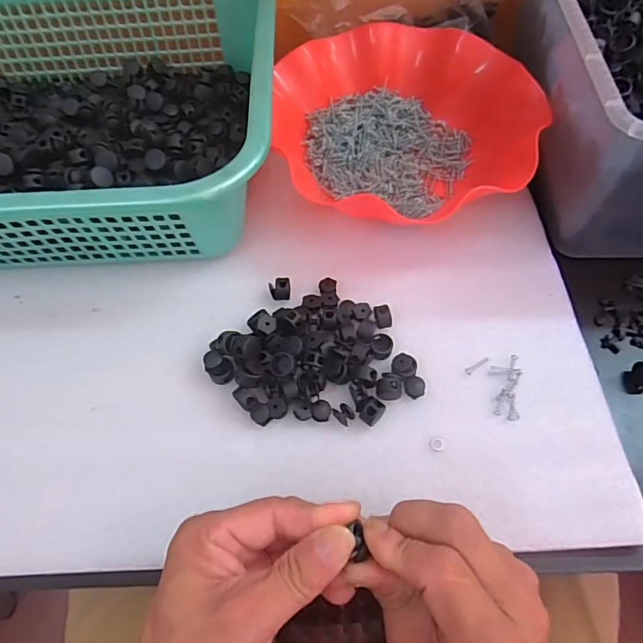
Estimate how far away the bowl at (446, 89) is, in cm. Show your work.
Opposite edges: (272, 122), (552, 122)
True span ~ 24.1 cm
Apparent span = 552 - 272 = 280 px
Focal length ~ 480 px
Distance = focal length * true span / apparent span = 480 * 24.1 / 280 = 41.3 cm
